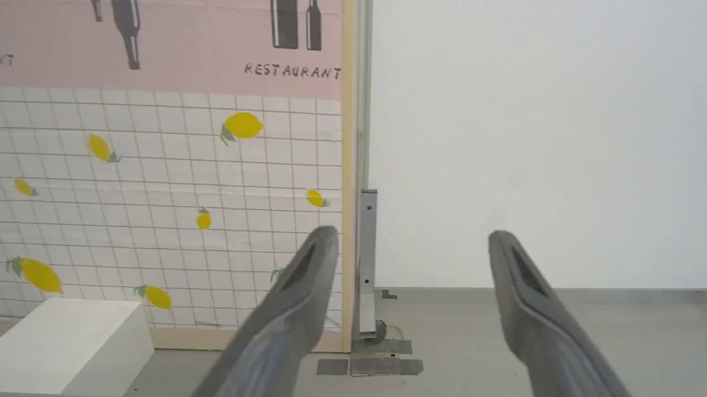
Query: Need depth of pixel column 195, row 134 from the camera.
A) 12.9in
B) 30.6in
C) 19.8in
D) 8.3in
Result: B
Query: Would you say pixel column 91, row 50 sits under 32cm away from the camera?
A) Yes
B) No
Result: B
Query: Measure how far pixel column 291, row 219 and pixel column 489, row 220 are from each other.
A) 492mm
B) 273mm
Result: A
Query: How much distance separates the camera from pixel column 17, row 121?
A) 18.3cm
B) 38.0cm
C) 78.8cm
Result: C
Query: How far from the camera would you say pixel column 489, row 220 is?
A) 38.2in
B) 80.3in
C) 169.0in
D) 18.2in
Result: A
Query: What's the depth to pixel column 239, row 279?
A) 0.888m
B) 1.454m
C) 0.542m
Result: A
